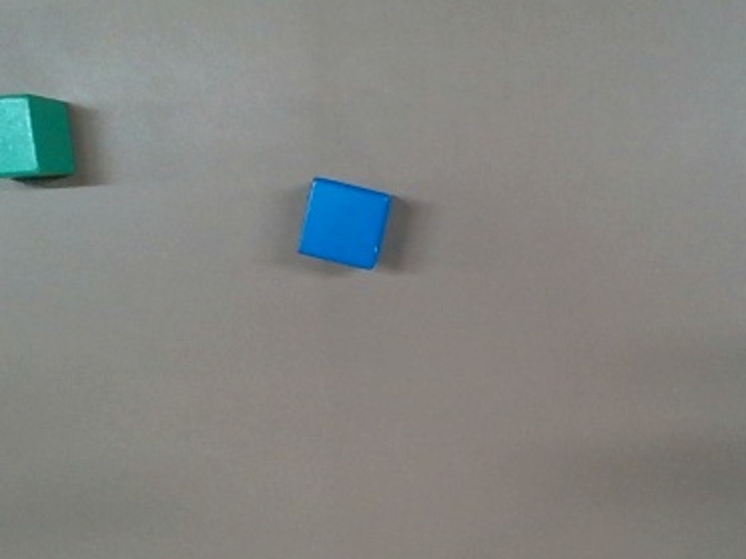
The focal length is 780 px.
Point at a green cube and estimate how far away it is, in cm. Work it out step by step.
Pixel: (13, 137)
Opposite edges: (15, 95), (15, 177)
Apparent size = 177 - 95 = 82 px
Real size: about 5.1 cm
Distance from the camera = focal length * real size / apparent size = 780 * 5.1 / 82 = 48.5 cm
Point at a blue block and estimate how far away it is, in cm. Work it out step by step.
Pixel: (343, 227)
Opposite edges: (305, 214), (383, 233)
Apparent size = sqrt((383 - 305)^2 + (233 - 214)^2) = 80 px
Real size: about 4.8 cm
Distance from the camera = focal length * real size / apparent size = 780 * 4.8 / 80 = 46.8 cm
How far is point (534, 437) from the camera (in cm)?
56.0
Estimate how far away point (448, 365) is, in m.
0.552
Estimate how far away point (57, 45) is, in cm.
52.1
